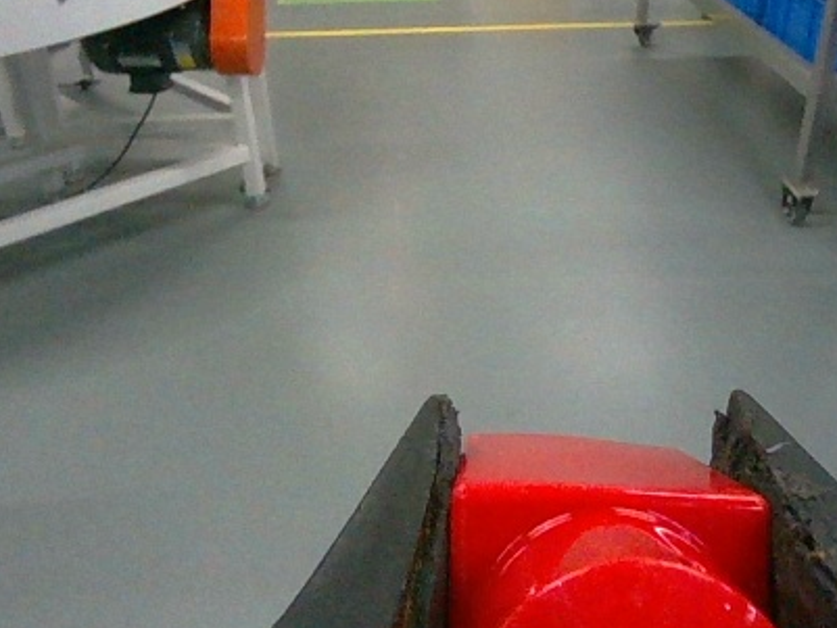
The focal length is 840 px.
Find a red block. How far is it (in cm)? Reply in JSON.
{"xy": [612, 553], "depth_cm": 6.9}
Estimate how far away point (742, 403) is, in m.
0.096
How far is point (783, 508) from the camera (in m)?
0.081
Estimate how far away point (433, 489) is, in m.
0.077
